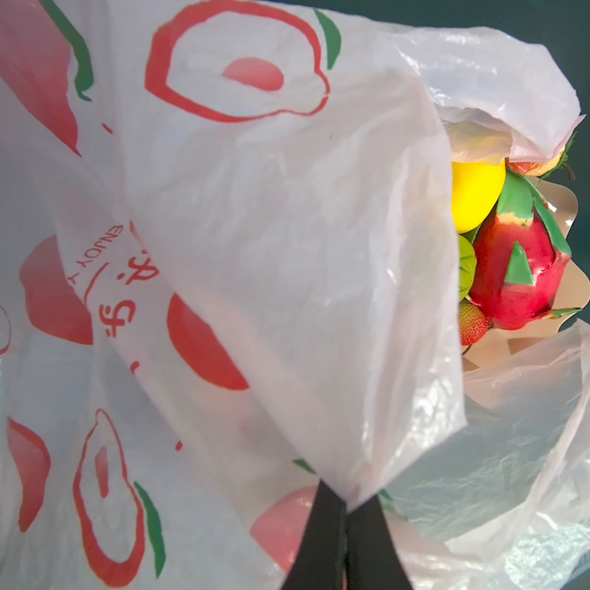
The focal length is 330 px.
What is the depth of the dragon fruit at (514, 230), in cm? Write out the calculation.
Physical size: about 13.5 cm
Edges: (508, 172), (526, 324)
Apparent size = sqrt((526 - 508)^2 + (324 - 172)^2) = 153 px
Depth = focal length * physical size / apparent size = 330 * 13.5 / 153 = 29.1 cm
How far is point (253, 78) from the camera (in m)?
0.101
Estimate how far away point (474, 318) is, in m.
0.322
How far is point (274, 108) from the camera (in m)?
0.099
